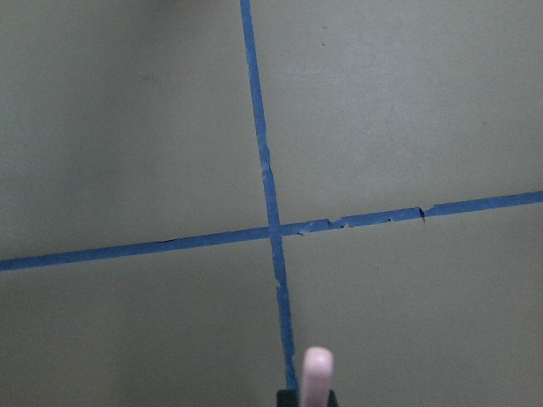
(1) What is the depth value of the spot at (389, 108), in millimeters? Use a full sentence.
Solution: The z-distance from the camera to the spot at (389, 108) is 369 millimeters.
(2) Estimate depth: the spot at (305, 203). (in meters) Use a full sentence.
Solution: The spot at (305, 203) has a depth from the camera of 0.346 meters.
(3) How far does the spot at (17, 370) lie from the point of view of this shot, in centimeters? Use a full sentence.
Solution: The spot at (17, 370) is at a depth of 32.0 centimeters.
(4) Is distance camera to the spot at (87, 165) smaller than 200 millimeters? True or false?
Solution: false
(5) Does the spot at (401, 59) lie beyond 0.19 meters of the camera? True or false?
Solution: true
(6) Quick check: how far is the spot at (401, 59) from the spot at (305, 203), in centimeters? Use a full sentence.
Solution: As the crow flies, the spot at (401, 59) to the spot at (305, 203) is 17.5 centimeters.
